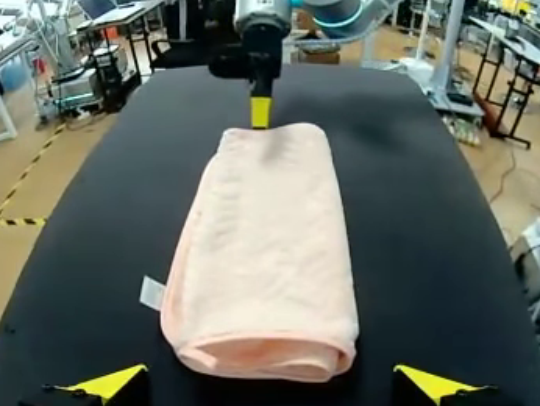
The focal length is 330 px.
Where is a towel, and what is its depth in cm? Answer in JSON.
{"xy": [258, 303], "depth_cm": 28.9}
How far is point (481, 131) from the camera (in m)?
1.841
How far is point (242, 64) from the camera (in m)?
0.456
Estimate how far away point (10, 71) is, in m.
2.705
